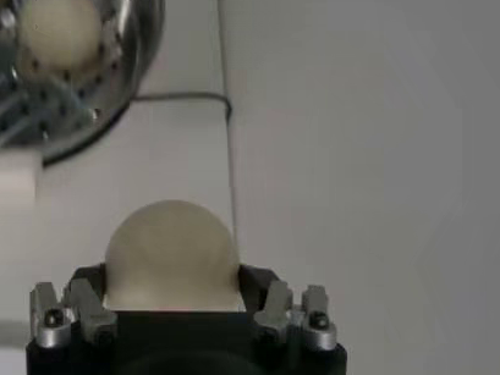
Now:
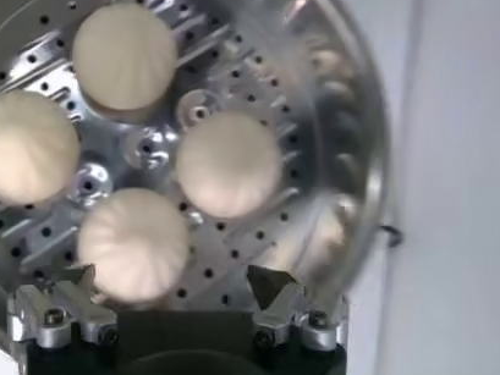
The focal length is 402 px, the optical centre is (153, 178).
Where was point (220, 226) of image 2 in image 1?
[65, 77]
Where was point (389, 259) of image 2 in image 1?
[227, 130]
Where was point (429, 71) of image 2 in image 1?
out of view
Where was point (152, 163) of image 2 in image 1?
[3, 36]
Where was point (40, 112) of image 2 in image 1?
out of view
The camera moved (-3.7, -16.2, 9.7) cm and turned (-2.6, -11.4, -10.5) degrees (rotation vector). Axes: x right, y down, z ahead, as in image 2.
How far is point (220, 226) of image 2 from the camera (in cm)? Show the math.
Same point in image 1: (65, 77)
Lens distortion: small
Without the rotation = (65, 77) rotated by (2.6, 11.4, 10.5) degrees = (167, 52)
Disparity in y = 52 - 226 = -174 px
Pixels from centre = 52 - 178 = -126 px
Depth = (focal length * move down - pixels from centre * move ahead) / disparity = (402 * (-16.2) - (-126) * 9.7) / (-174) = (-6512.4 - (-1222.2)) / (-174) = -5290.2 / (-174) = 30.4 cm
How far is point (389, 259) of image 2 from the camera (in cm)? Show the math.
Same point in image 1: (227, 130)
Lens distortion: small
Without the rotation = (227, 130) rotated by (2.6, 11.4, 10.5) degrees = (324, 131)
Disparity in y = 131 - 259 = -128 px
Pixels from centre = 131 - 178 = -47 px
Depth = (focal length * move down - pixels from centre * move ahead) / disparity = (402 * (-16.2) - (-47) * 9.7) / (-128) = (-6512.4 - (-455.9)) / (-128) = -6056.5 / (-128) = 47.3 cm
